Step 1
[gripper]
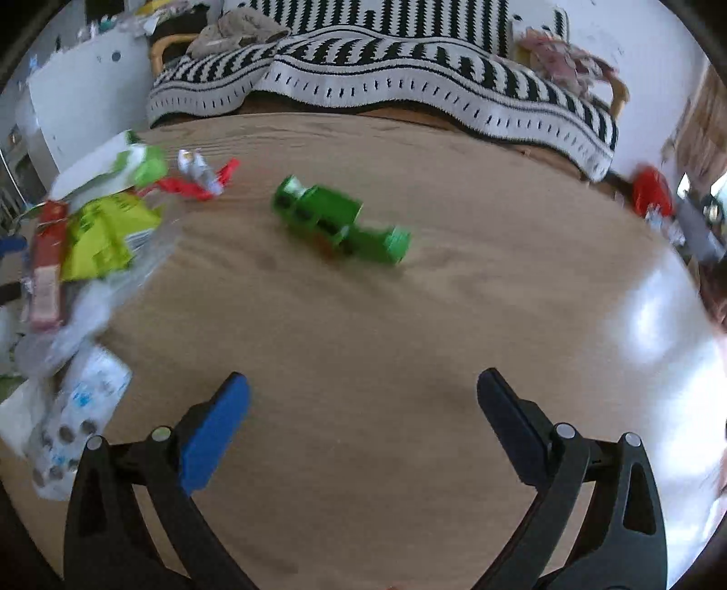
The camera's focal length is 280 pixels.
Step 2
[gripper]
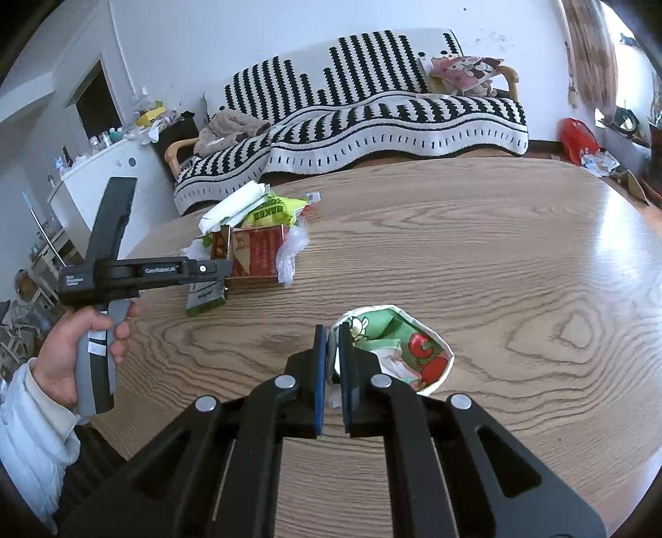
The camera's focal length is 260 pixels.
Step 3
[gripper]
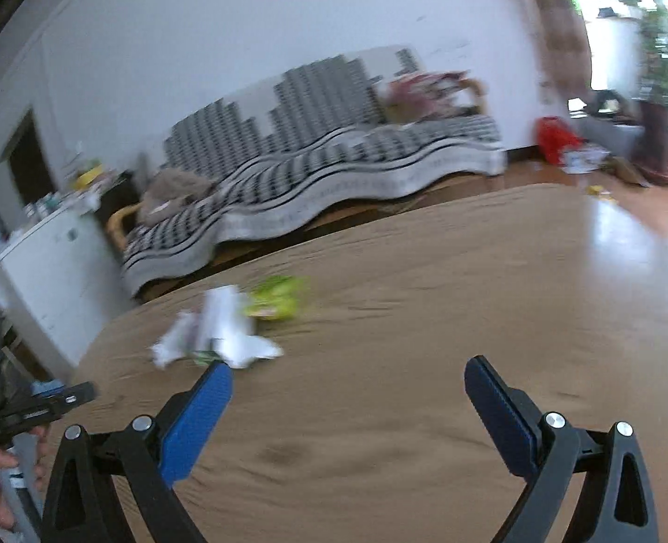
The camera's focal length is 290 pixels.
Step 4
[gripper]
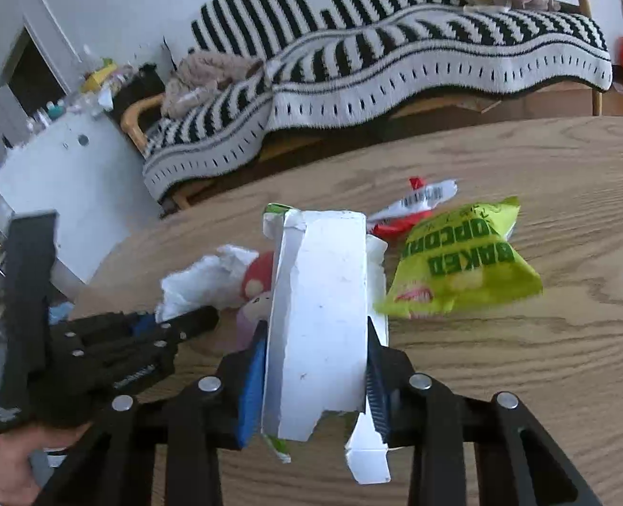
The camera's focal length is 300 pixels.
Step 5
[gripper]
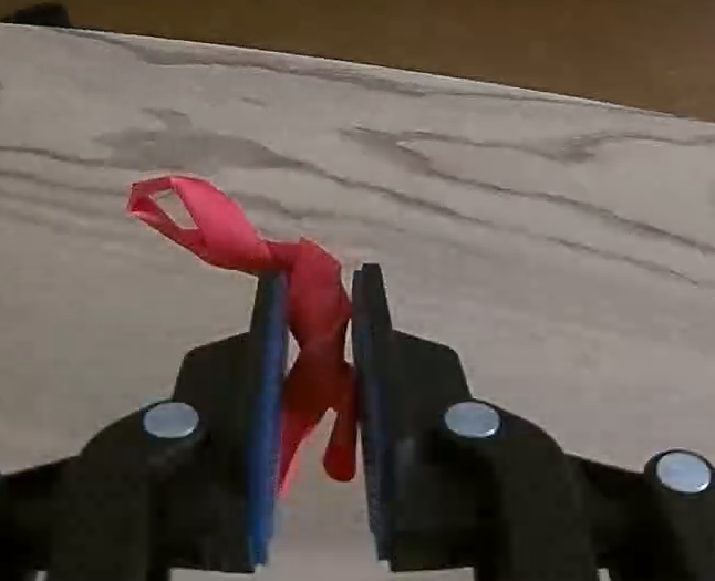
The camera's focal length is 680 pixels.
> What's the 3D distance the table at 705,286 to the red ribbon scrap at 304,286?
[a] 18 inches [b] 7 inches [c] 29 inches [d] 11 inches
b
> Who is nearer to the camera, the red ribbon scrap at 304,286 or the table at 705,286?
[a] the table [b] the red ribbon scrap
b
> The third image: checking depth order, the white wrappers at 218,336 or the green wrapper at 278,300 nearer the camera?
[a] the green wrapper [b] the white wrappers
b
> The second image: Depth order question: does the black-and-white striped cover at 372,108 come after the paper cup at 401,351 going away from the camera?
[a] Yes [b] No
a
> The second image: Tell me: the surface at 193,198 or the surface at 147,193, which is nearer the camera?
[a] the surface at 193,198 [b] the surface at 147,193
a
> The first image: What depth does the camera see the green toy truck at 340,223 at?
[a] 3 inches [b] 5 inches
b
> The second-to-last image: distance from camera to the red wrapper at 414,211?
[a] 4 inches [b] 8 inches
b
